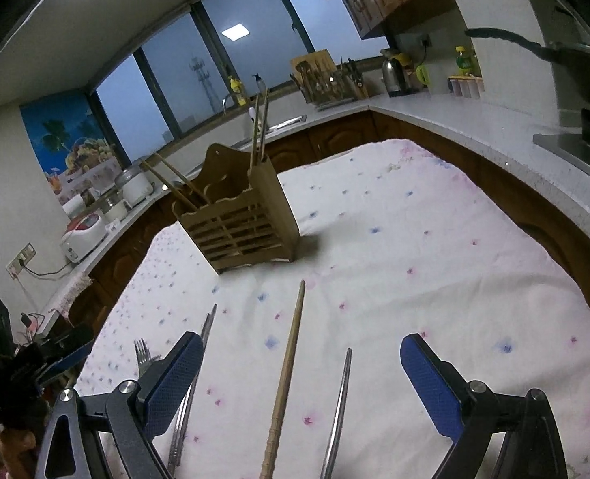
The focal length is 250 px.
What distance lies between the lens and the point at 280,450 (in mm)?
143

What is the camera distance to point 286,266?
1.109 ft

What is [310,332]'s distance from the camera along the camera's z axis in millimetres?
233

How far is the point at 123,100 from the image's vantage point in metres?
1.667

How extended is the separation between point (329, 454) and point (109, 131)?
275.1 centimetres

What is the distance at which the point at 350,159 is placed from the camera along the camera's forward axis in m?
0.573

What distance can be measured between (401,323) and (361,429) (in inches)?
3.91

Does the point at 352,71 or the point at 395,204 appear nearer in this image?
the point at 395,204

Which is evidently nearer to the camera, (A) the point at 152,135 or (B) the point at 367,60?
(B) the point at 367,60

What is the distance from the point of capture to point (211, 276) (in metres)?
0.396

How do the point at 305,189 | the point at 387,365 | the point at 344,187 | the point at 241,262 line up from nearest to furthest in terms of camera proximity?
the point at 387,365 < the point at 241,262 < the point at 344,187 < the point at 305,189

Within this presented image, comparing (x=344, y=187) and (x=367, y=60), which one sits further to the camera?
(x=367, y=60)

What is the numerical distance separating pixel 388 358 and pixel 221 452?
17.0cm

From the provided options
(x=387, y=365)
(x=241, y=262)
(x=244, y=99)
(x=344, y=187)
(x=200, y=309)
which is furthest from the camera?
(x=244, y=99)

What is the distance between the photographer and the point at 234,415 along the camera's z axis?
18.2 cm

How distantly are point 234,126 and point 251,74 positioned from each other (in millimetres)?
477

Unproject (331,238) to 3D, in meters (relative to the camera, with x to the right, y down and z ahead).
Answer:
(0.051, -0.001, 0.347)

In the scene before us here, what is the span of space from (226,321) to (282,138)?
3.863 feet

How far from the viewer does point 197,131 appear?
1.767 meters

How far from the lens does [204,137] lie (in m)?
1.787

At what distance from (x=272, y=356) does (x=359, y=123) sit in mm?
1300

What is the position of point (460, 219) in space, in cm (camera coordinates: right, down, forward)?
(21.0, -3.0, 26.9)

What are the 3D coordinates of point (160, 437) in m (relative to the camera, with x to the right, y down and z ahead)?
(-0.149, 0.209, 0.175)
